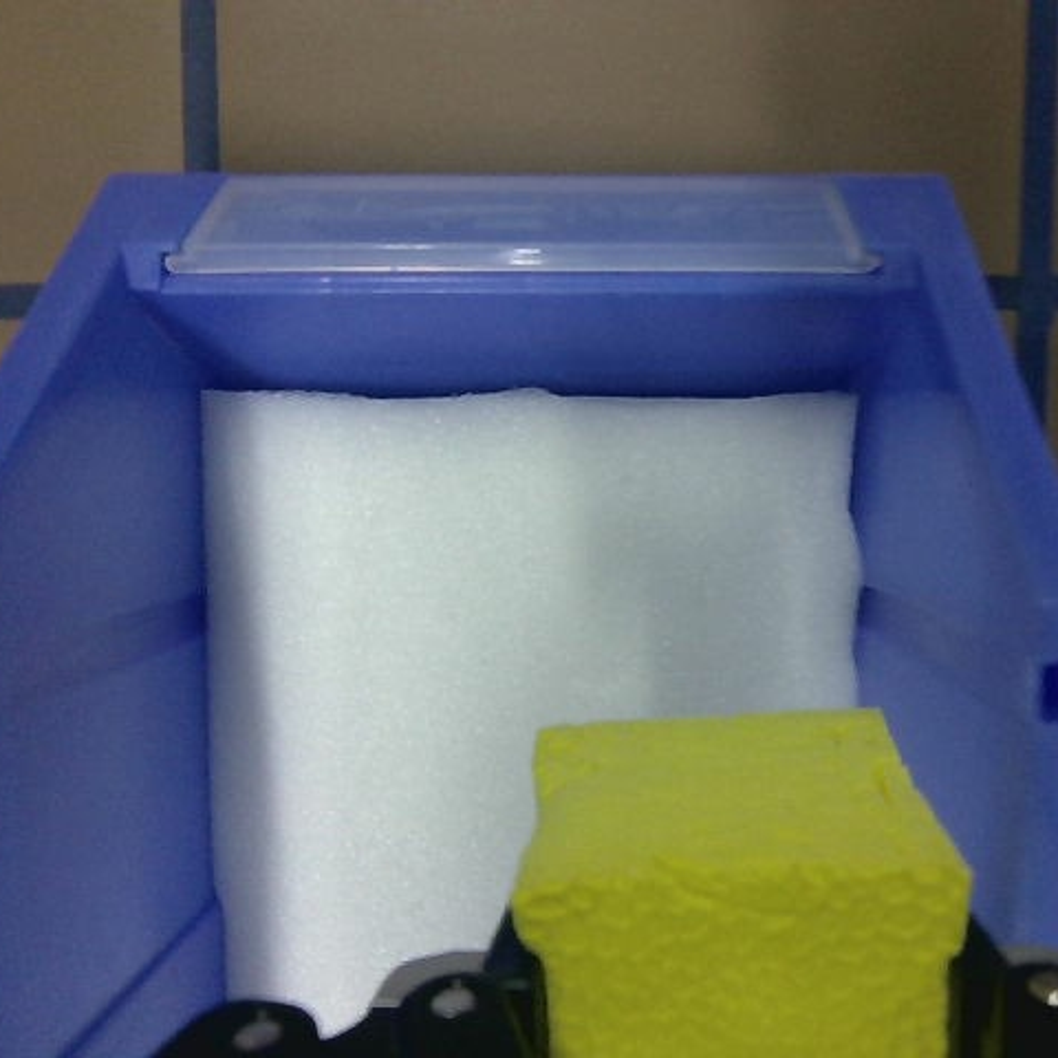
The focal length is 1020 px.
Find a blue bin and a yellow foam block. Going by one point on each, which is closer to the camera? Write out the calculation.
Blue bin: pixel (76, 913), depth ≈ 21.2 cm
Yellow foam block: pixel (741, 887), depth ≈ 12.0 cm
Depths: 12.0 < 21.2
Closer to the camera: yellow foam block
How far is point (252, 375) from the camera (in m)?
0.263
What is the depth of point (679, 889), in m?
0.120
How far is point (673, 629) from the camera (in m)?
0.273
